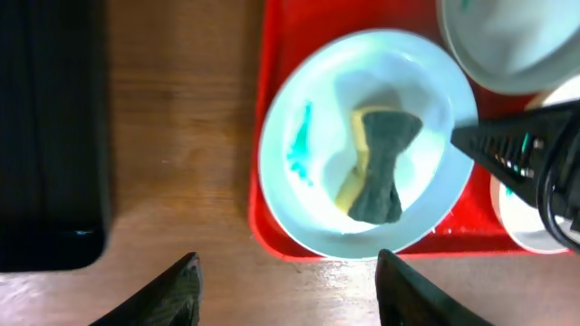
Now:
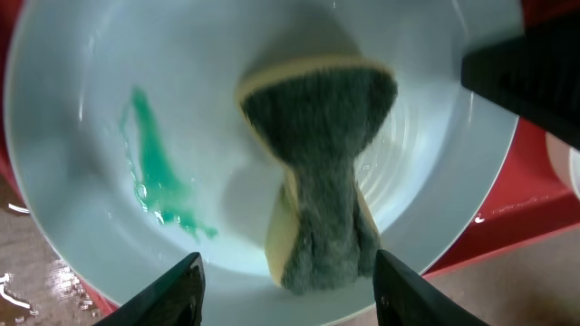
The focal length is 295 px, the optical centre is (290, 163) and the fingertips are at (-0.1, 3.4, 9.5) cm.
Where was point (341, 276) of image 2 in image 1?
[379, 215]
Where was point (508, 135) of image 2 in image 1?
[468, 170]
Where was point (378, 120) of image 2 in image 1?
[411, 138]
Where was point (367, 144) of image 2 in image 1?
[407, 148]
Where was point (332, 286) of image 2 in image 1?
[373, 219]
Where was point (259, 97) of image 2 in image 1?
[370, 114]
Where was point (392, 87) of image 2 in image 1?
[422, 125]
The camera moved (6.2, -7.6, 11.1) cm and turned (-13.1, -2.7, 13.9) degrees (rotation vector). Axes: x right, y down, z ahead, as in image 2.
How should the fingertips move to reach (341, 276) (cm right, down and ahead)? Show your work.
In image 1: (379, 215)
Lens distortion: small
Corrected for the turn = (379, 215) rotated by (13.1, 2.7, -13.9) degrees = (396, 123)
Disparity in y = 123 − 276 = -153 px
Pixels from centre = 123 − 163 = -40 px
Depth = (focal length × move down − pixels from centre × move ahead) / disparity = (295 × (-7.6) − (-40) × 11.1) / (-153) = (-2242 − (-444)) / (-153) = -1798 / (-153) = 11.8 cm
Right of the camera = (x − centre x) × depth / focal length = (341 − 290) × 11.8 / 295 = 2.0 cm
Down from the camera = (y − centre y) × depth / focal length = (276 − 163) × 11.8 / 295 = 4.5 cm
Offset = (right, down, depth) − fingertips = (2.0, 4.5, 11.8) − (-0.1, 3.4, 9.5) = (2.1, 1.1, 2.3) cm
Between the fingers? no
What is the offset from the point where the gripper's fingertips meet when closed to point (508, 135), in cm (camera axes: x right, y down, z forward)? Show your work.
In image 1: (468, 170)
Lens distortion: small
Corrected for the turn = (468, 170) rotated by (13.1, 2.7, -13.9) degrees = (483, 53)
Disparity in y = 53 − 135 = -82 px
Pixels from centre = 53 − 163 = -110 px
Depth = (focal length × move down − pixels from centre × move ahead) / disparity = (295 × (-7.6) − (-110) × 11.1) / (-82) = (-2242 − (-1221)) / (-82) = -1021 / (-82) = 12.5 cm
Right of the camera = (x − centre x) × depth / focal length = (508 − 290) × 12.5 / 295 = 9.2 cm
Down from the camera = (y − centre y) × depth / focal length = (135 − 163) × 12.5 / 295 = -1.2 cm
Offset = (right, down, depth) − fingertips = (9.2, -1.2, 12.5) − (-0.1, 3.4, 9.5) = (9.3, -4.6, 3.0) cm
Between the fingers? no
